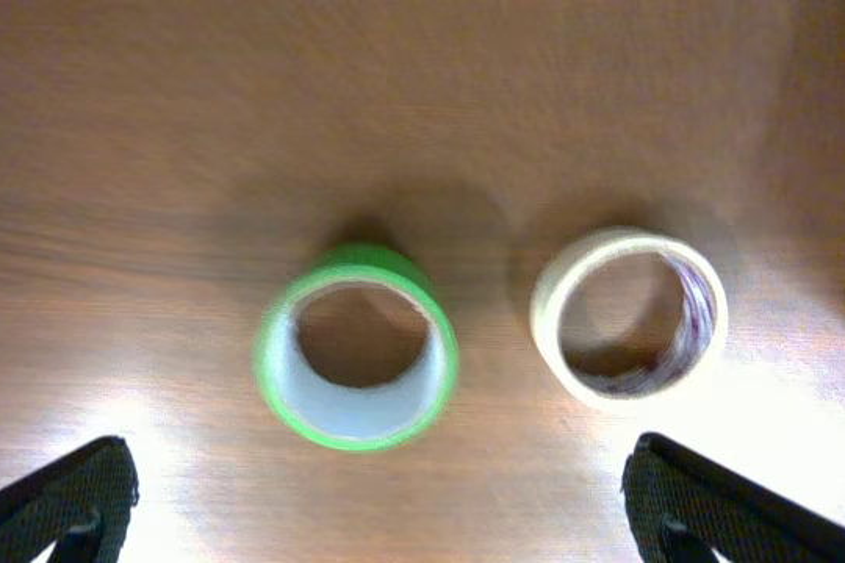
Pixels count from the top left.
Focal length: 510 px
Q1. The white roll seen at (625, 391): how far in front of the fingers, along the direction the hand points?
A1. 14 cm.

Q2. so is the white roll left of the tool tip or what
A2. No.

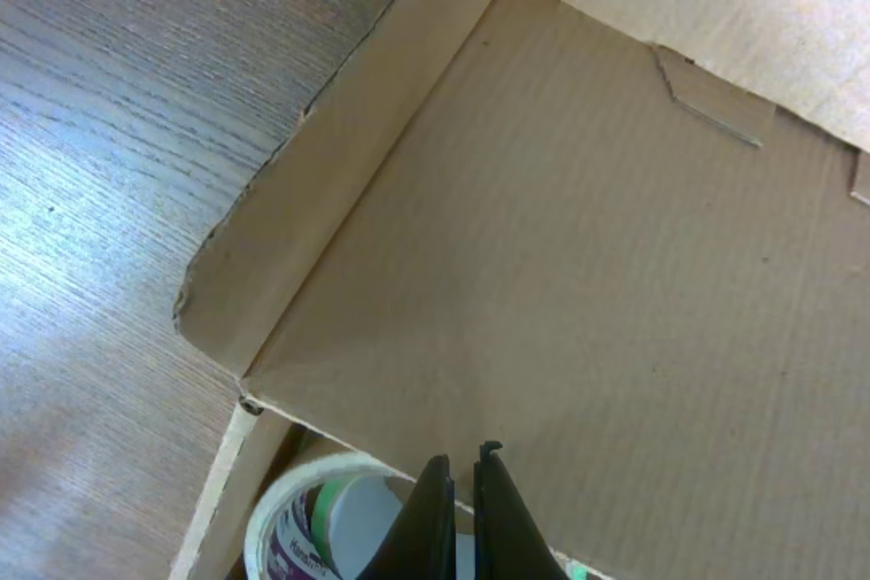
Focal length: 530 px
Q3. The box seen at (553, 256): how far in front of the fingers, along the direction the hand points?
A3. 4 cm.

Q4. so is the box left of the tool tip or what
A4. No.

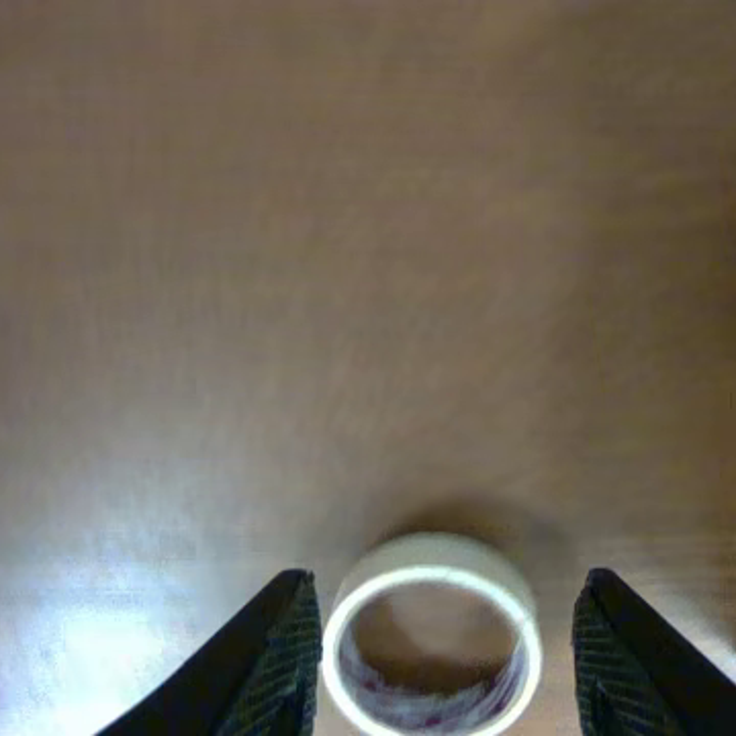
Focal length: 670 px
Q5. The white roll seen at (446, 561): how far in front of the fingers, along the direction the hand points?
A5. 13 cm.

